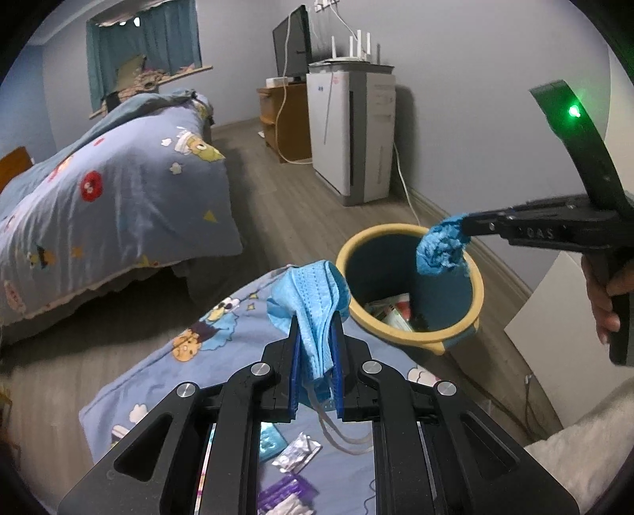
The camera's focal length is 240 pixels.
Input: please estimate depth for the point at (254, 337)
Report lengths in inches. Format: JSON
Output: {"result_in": 13.3}
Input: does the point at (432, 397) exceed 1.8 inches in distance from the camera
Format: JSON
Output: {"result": true}
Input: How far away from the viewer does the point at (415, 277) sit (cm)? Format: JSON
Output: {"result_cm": 52.5}
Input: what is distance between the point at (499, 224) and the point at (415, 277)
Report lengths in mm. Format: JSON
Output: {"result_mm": 399}
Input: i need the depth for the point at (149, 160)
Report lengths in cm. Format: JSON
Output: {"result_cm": 41.6}
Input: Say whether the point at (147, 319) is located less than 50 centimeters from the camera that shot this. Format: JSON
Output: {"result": false}
